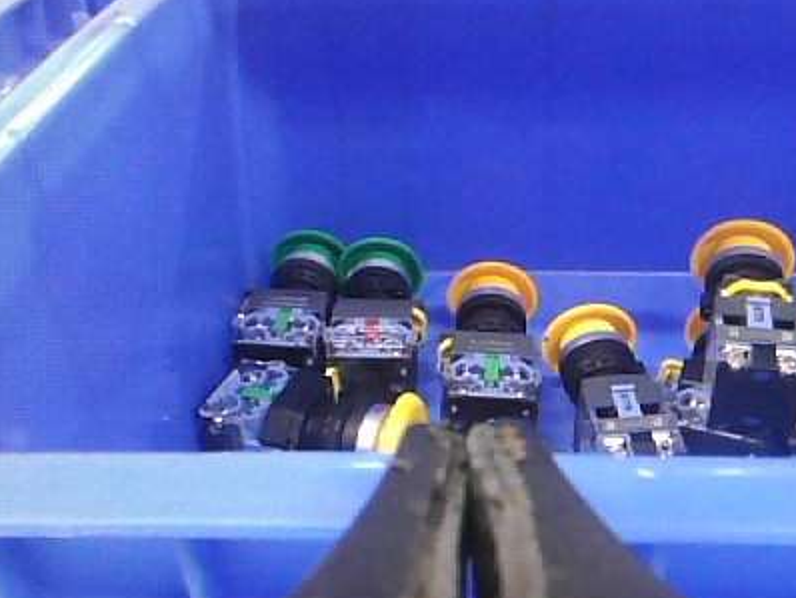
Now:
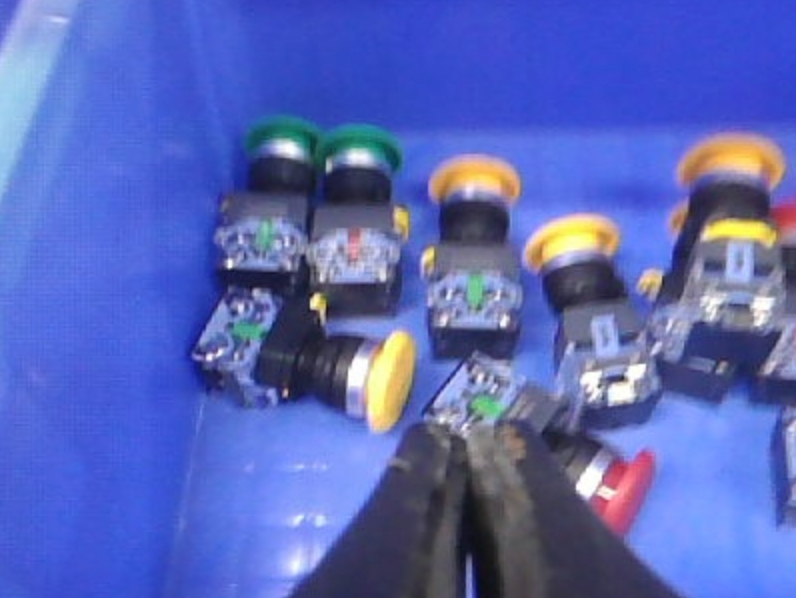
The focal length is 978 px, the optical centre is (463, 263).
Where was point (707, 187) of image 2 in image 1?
[720, 262]
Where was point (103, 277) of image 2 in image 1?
[124, 267]
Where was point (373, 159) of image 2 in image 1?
[394, 265]
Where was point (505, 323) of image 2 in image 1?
[522, 395]
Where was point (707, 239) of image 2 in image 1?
[724, 295]
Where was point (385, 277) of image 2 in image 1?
[401, 355]
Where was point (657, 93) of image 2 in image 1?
[670, 224]
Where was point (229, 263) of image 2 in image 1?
[245, 341]
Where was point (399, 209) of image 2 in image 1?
[417, 308]
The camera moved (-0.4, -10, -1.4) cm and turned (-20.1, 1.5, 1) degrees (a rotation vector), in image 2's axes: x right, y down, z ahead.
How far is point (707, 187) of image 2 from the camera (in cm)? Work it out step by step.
Same point in image 1: (720, 262)
Lens distortion: small
Without the rotation = (720, 262) rotated by (20.1, -1.5, -1) degrees = (705, -99)
Parallax in y = -99 - 187 = -286 px
Pixels from centre = -99 - 263 = -362 px
Depth = (focal length × move down - pixels from centre × move ahead) / parallax = (978 × (-10) - (-362) × (-1.4)) / (-286) = (-9780 - 506.8) / (-286) = -10286.8 / (-286) = 36.0 cm
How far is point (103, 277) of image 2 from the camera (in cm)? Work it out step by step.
Same point in image 1: (124, 267)
Lens distortion: small
Without the rotation = (124, 267) rotated by (20.1, -1.5, -1) degrees = (70, -85)
Parallax in y = -85 - 277 = -362 px
Pixels from centre = -85 - 263 = -348 px
Depth = (focal length × move down - pixels from centre × move ahead) / parallax = (978 × (-10) - (-348) × (-1.4)) / (-362) = (-9780 - 487.2) / (-362) = -10267.2 / (-362) = 28.4 cm
